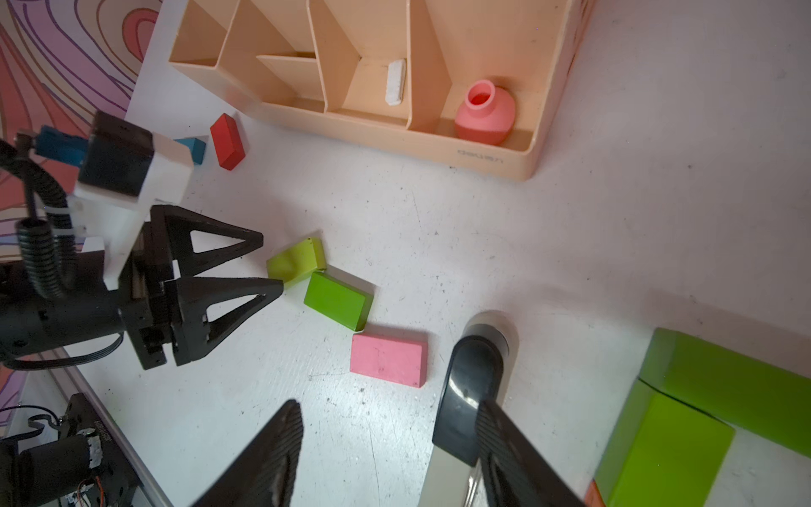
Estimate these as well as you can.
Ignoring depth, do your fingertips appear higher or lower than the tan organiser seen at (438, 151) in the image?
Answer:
lower
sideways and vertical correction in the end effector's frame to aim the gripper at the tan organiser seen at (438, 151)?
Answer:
right 31 mm, up 57 mm
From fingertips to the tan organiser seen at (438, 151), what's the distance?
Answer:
roughly 168 mm
